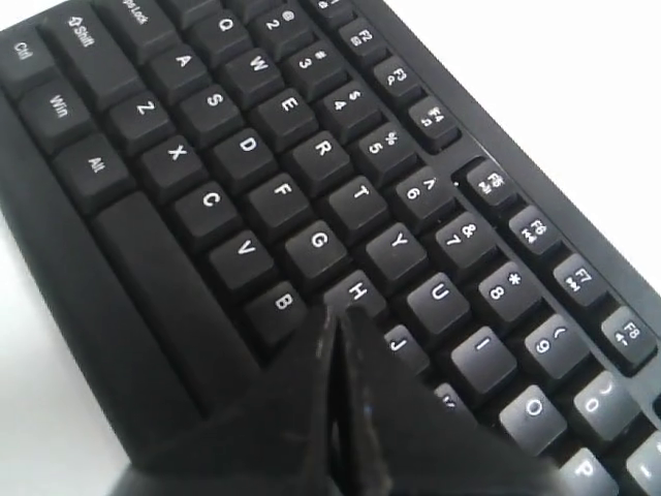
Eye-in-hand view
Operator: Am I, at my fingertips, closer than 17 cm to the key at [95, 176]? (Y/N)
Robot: Y.
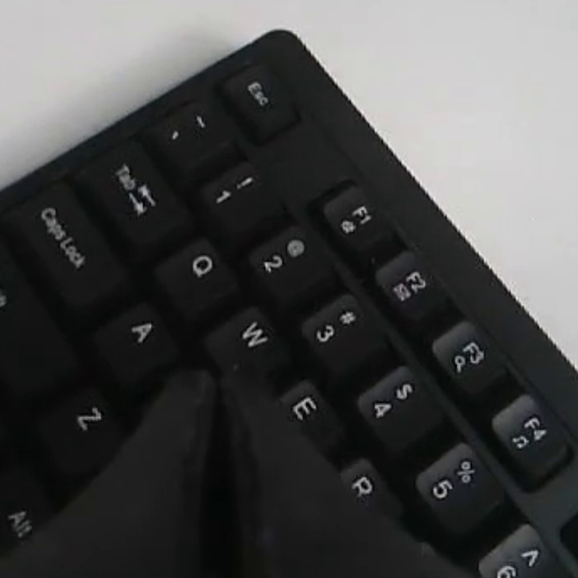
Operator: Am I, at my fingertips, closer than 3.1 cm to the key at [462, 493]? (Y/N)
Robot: N.
